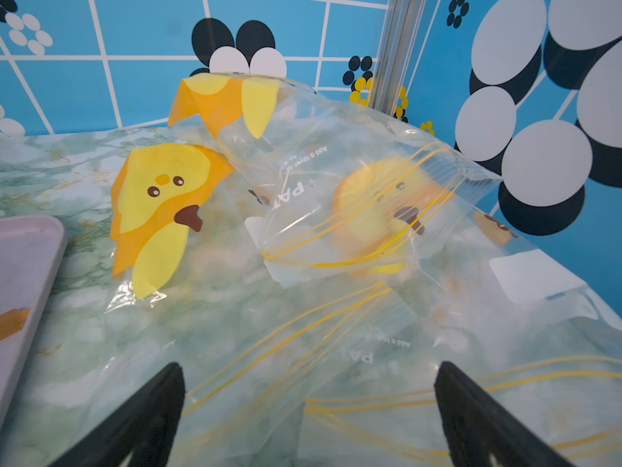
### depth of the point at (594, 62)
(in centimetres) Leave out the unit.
22.4

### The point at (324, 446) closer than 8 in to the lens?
yep

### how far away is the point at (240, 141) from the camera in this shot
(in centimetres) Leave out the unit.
15.3

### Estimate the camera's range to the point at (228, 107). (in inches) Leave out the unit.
6.1

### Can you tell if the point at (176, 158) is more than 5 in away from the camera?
yep

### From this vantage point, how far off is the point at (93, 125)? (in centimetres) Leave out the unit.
33.2

